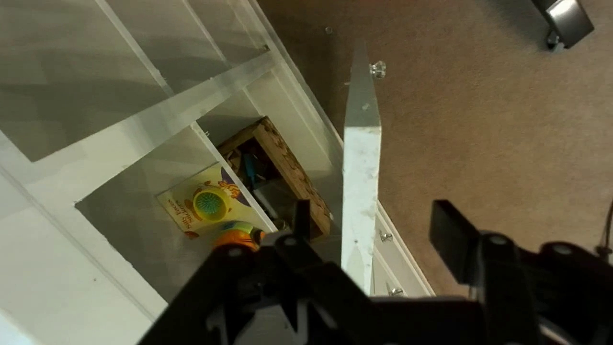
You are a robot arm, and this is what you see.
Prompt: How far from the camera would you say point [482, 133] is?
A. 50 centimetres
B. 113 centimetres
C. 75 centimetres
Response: B.

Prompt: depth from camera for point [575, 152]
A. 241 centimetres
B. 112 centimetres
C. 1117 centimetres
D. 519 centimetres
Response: B.

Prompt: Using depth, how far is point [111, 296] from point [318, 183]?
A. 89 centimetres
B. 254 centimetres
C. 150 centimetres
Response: A.

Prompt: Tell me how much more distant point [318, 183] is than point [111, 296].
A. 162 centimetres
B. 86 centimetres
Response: B.

